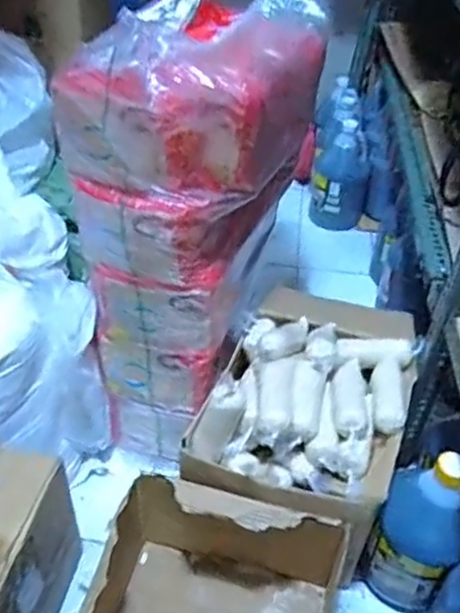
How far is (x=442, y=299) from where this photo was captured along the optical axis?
35.12 inches

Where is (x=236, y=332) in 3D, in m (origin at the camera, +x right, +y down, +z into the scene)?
(0.010, 0.043, 0.999)

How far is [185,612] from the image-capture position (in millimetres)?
907

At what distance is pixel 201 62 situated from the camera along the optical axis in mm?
776

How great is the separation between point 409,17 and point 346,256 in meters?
0.703

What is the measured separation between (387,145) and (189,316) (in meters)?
0.975

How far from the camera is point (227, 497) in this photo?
0.814 m

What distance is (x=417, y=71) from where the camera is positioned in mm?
1647

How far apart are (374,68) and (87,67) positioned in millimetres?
1356

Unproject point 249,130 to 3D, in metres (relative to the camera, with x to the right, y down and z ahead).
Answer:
(0.026, -0.232, 0.793)

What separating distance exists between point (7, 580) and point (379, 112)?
5.212 feet

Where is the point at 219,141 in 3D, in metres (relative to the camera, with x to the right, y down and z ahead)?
(-0.013, -0.214, 0.780)

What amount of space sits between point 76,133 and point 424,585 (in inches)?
31.67

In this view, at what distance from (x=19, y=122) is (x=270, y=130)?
656 mm

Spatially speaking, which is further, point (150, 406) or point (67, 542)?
point (150, 406)

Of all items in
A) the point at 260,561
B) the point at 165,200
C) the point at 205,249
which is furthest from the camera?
the point at 260,561

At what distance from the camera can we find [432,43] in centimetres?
161.1

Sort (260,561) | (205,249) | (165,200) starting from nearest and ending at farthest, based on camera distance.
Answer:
1. (165,200)
2. (205,249)
3. (260,561)

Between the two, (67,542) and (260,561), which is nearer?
(67,542)

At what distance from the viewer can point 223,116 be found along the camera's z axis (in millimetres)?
751

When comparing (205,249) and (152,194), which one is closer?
(152,194)

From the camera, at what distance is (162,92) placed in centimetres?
69.4

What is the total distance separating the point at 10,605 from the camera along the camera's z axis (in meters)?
0.696
